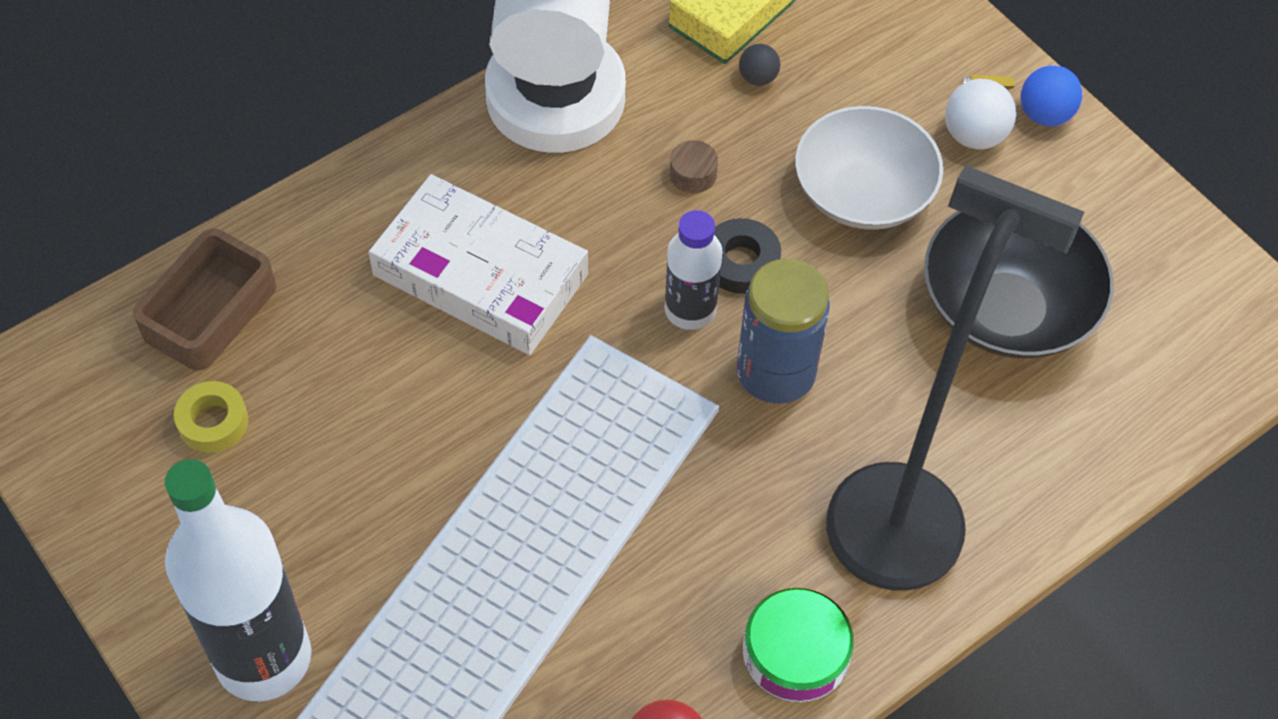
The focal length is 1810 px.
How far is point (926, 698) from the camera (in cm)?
216.1
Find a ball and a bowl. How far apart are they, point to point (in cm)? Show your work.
Ball: at (979, 114), depth ≈ 165.0 cm
Bowl: at (869, 167), depth ≈ 168.3 cm
Difference in the image plane ≈ 10.7 cm
Depth difference = 168.3 - 165.0 = 3.3 cm
Straight-line distance = √(difference in the image plane² + depth difference²) = √(10.7² + 3.3²) = 11.2 cm
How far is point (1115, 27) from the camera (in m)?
2.714
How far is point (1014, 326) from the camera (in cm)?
159.5
